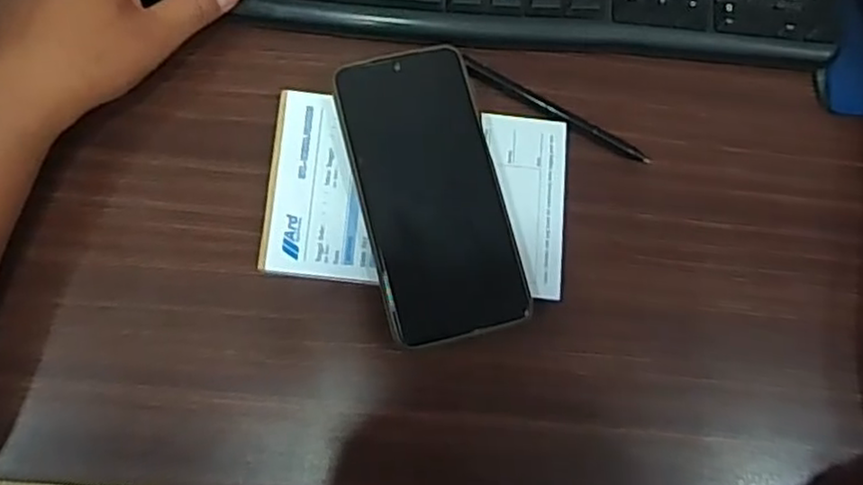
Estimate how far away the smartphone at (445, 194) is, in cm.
38.8
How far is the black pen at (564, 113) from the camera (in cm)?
41.7
